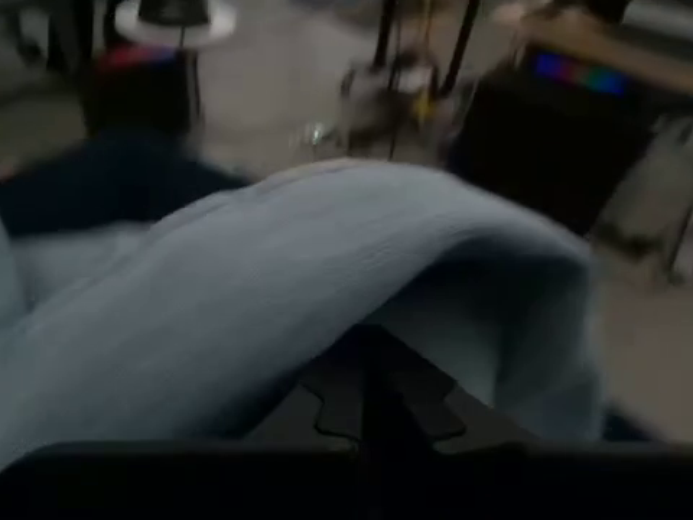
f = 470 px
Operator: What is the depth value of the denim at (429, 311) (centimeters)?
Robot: 11.7 centimeters from the camera.
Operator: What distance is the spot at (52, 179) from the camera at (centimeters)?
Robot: The depth is 28.1 centimeters.
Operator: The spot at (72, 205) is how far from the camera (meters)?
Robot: It's about 0.296 meters away.
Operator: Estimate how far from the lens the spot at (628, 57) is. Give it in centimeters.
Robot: I'd say 167.8 centimeters.
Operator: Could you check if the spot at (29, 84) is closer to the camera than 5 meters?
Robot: yes
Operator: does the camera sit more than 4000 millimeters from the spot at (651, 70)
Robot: no
